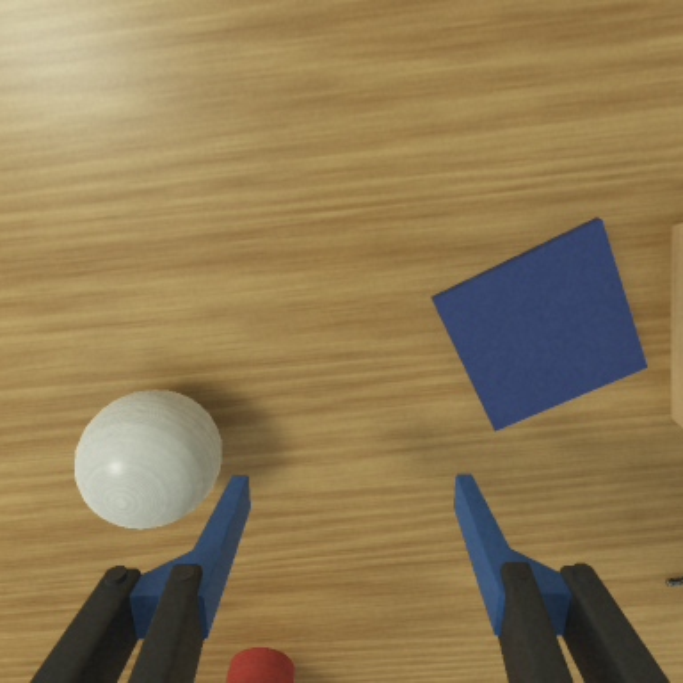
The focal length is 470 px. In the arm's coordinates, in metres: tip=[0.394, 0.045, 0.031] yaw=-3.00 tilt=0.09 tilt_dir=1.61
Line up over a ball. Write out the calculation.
Ball: at (148, 459)
Spot straight below the gripper: (354, 380)
Error right in the image: about -0.076 m
Error up in the image: about -0.007 m
Image right, in the arm's axes = (cos(yaw), sin(yaw)) = (cos(-3.00), sin(-3.00)) = (-0.990, -0.141)
Image up, in the arm's axes = (-sin(yaw), cos(yaw)) = (0.141, -0.990)
Move = error right * image right + error up * image up = -0.076 * (-0.990, -0.141) + (-0.007) * (0.141, -0.990) = (0.074, 0.018) m
Target = tip + move = (0.394, 0.045) + (0.074, 0.018) = (0.468, 0.063) m
Length of the move = sqrt(0.074^2 + 0.018^2) = 0.076 m
Lined up before the move (within 0.02 m)? 0.076 >= 0.02, so no
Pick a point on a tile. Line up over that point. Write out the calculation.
Tile: at (543, 326)
Spot straight below the gripper: (354, 380)
Error right in the image: about 0.082 m
Error up in the image: about 0.030 m
Image right, in the arm's axes = (cos(yaw), sin(yaw)) = (cos(-3.00), sin(-3.00)) = (-0.990, -0.141)
Image up, in the arm's axes = (-sin(yaw), cos(yaw)) = (0.141, -0.990)
Move = error right * image right + error up * image up = 0.082 * (-0.990, -0.141) + 0.030 * (0.141, -0.990) = (-0.077, -0.041) m
Target = tip + move = (0.394, 0.045) + (-0.077, -0.041) = (0.317, 0.004) m
Length of the move = sqrt((-0.077)^2 + (-0.041)^2) = 0.087 m
Lined up before the move (within 0.02 m)? 0.087 >= 0.02, so no
